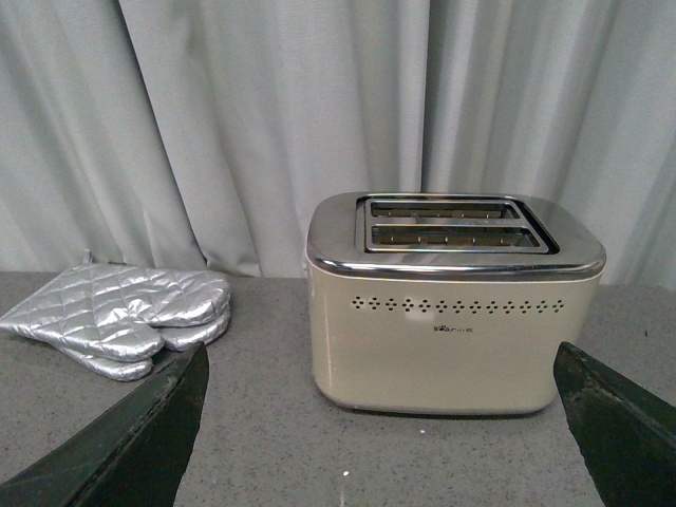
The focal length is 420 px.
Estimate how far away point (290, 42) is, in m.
0.447
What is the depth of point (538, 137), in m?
0.518
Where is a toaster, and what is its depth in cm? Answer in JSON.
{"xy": [447, 296], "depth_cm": 32.6}
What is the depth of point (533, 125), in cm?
51.8
